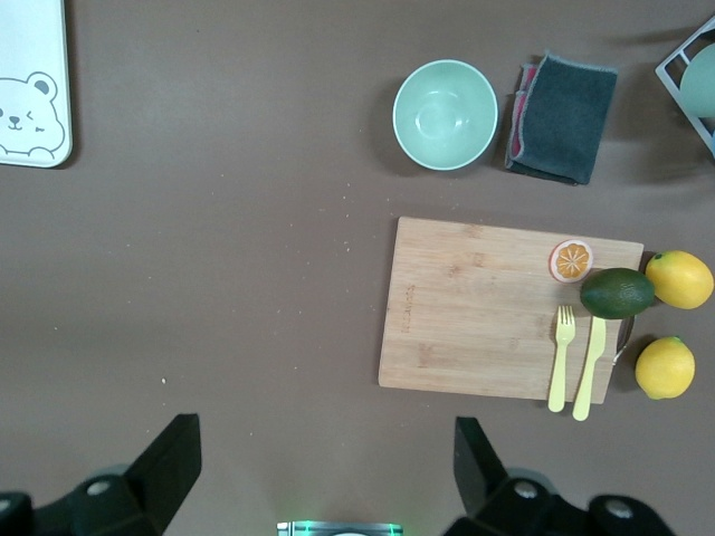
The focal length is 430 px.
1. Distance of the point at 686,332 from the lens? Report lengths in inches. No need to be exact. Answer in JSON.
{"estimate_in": 24}
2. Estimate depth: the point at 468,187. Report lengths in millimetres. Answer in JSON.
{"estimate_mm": 560}
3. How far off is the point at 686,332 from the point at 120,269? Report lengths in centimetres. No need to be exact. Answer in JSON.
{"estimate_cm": 79}
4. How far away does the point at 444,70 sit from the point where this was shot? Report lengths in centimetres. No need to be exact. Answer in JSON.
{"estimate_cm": 49}
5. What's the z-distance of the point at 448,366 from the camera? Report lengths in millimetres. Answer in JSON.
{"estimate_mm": 600}
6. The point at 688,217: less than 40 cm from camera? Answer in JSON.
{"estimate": false}
